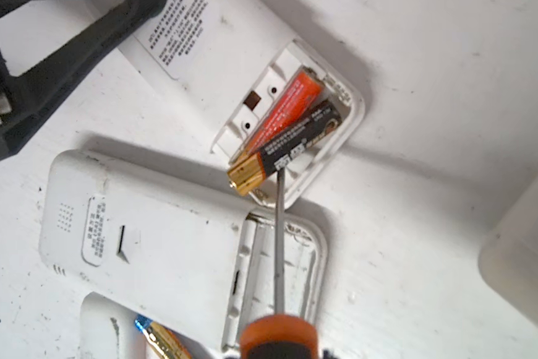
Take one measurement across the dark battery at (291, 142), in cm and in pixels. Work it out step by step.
Real span ≈ 4.6 cm
Endpoints: (231, 185), (337, 110)
Apparent span = √((337 - 231)² + (185 - 110)²) = 130 px
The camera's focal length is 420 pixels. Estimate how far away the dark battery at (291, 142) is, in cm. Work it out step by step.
Distance = focal length × real span / apparent span = 420 × 4.6 / 130 = 14.9 cm
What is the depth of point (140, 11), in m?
0.159
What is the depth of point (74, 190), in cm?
18.5
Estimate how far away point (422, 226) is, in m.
0.144
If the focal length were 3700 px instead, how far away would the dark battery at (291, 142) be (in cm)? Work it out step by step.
Distance = focal length × real span / apparent span = 3700 × 4.6 / 130 = 130.9 cm
